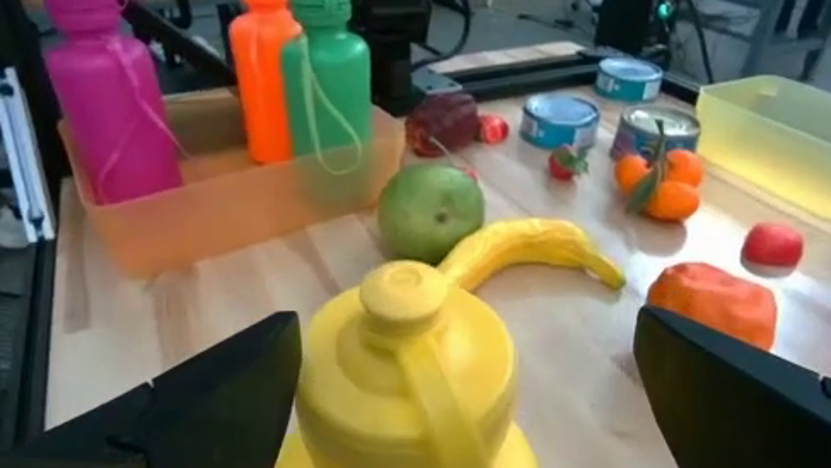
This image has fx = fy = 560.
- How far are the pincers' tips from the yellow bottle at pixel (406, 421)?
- around 21 mm
